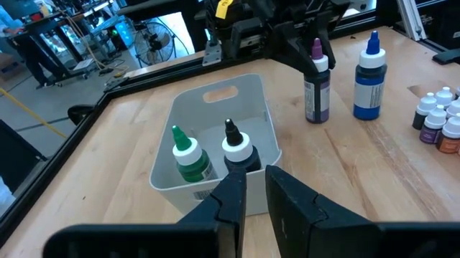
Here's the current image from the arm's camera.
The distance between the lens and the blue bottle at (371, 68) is 27.8 cm.
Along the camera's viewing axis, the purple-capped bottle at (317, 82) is 30.9 cm out.
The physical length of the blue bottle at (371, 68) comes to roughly 11.6 cm.
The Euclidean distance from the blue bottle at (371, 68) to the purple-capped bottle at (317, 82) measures 6.3 cm.
